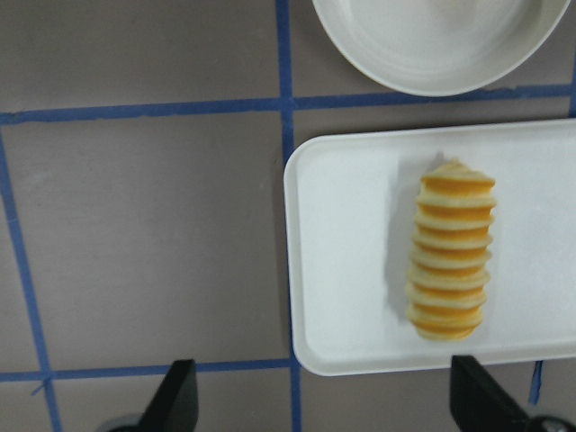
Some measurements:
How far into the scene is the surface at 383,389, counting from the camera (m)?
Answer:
approximately 0.415 meters
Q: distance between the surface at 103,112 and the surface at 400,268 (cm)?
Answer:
approximately 28.6 centimeters
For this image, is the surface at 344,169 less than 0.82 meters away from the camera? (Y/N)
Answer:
Y
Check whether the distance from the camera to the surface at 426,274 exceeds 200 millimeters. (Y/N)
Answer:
Y
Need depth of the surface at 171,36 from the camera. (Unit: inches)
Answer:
approximately 12.7 inches
